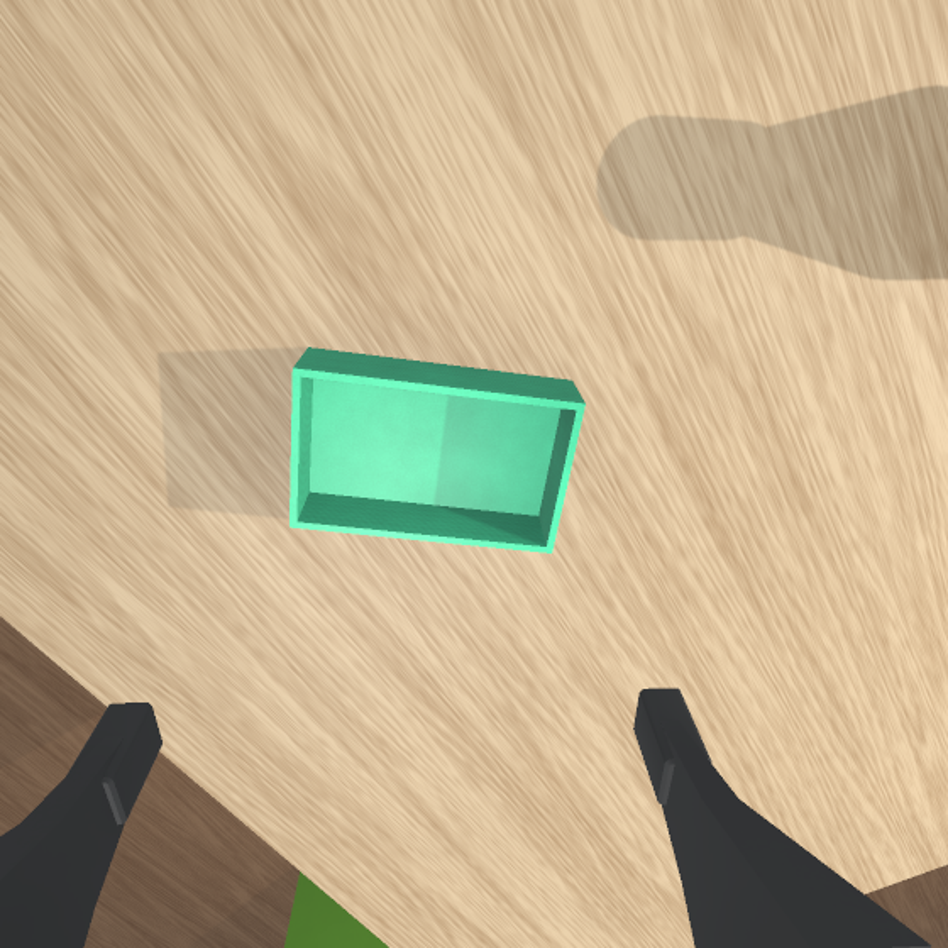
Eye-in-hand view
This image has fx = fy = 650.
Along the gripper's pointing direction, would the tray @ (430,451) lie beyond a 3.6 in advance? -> yes
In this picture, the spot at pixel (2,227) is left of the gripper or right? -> left
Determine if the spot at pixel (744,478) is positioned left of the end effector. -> no
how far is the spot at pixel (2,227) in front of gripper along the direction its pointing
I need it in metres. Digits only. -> 0.180
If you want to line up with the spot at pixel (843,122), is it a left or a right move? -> right
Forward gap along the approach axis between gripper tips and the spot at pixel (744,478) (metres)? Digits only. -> 0.176
